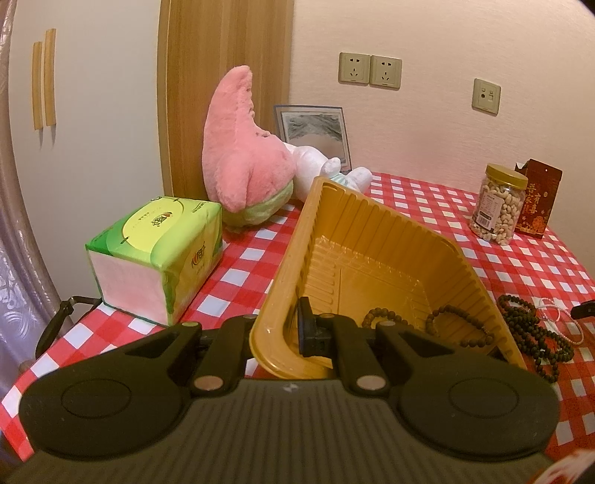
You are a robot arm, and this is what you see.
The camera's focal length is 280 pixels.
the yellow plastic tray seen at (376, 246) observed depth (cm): 31.9
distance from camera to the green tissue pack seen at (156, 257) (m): 0.209
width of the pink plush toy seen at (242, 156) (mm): 113
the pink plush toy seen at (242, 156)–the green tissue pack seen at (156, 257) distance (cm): 18.4
